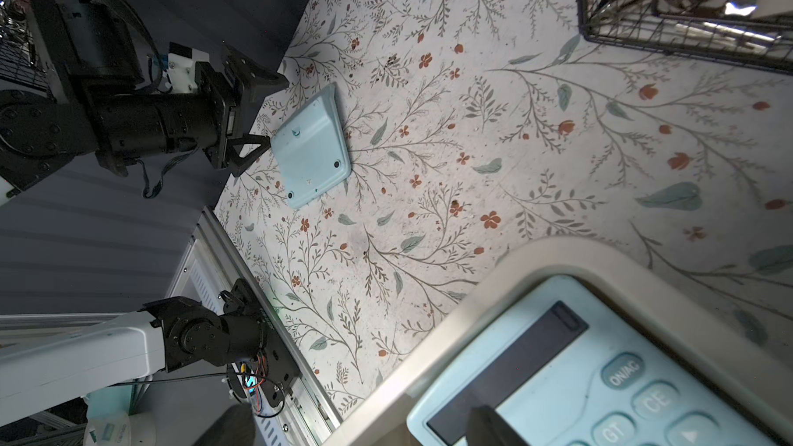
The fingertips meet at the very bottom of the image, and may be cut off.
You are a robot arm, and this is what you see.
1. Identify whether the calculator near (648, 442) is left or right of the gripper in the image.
right
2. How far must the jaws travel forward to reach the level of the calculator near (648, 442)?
1.6 cm
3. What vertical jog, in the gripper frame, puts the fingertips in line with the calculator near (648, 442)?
3.5 cm down
